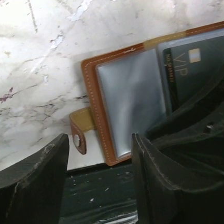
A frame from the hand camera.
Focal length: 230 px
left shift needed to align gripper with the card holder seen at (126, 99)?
no
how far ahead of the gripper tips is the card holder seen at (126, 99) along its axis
2.1 in
